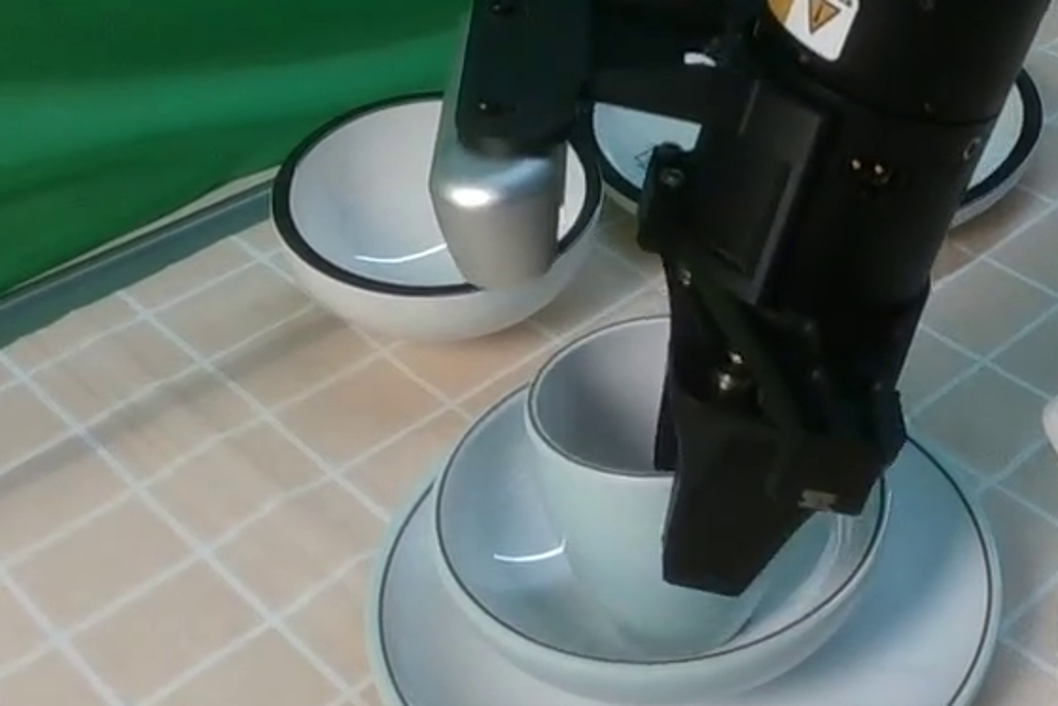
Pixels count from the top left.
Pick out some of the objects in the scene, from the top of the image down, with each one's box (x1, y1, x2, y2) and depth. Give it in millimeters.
- white bowl with black rim: [575, 70, 1045, 227]; 701 mm
- white bowl: [271, 95, 600, 343]; 613 mm
- white bowl: [433, 388, 890, 706]; 479 mm

